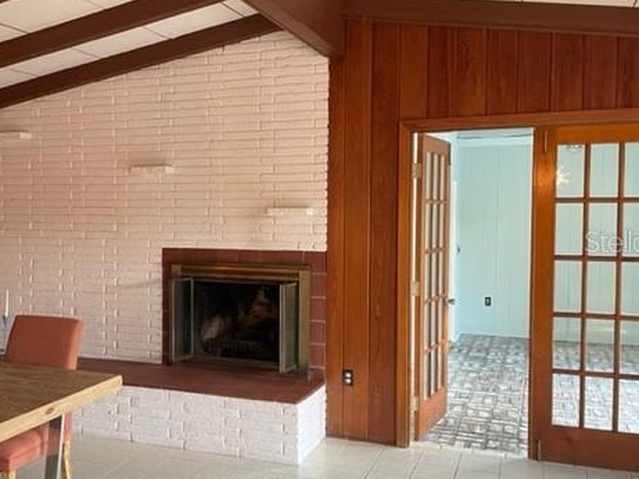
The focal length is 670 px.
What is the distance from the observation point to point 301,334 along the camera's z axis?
4.32 meters

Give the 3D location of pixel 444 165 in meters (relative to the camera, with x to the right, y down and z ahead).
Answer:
(0.85, -0.51, 4.66)

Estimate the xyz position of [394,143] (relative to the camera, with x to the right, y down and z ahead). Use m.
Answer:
(0.45, -0.59, 4.11)

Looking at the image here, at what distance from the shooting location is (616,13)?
3592 millimetres

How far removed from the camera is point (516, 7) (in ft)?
12.2

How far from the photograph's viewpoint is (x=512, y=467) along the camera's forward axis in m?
3.88

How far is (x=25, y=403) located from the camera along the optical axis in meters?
2.50

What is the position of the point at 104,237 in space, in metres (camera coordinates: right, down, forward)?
(-1.57, -0.02, 4.76)

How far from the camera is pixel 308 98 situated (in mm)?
4234

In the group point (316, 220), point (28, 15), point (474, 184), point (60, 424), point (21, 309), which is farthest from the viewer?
point (474, 184)

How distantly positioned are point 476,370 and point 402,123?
10.0 ft

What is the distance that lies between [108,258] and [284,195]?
1.44 metres

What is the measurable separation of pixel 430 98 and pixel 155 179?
6.36ft

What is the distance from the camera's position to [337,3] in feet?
13.0

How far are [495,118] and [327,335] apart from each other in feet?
5.47

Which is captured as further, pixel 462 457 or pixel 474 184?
pixel 474 184

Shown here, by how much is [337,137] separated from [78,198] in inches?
79.9

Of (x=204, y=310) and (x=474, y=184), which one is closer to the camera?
(x=204, y=310)

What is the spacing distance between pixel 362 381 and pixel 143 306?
1.64 m

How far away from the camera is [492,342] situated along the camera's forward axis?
25.0 ft

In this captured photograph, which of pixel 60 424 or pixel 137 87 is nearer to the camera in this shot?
pixel 60 424

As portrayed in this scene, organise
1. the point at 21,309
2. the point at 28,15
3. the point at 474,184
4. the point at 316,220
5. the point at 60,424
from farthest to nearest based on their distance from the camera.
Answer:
the point at 474,184
the point at 21,309
the point at 316,220
the point at 28,15
the point at 60,424

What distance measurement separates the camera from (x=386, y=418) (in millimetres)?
4203
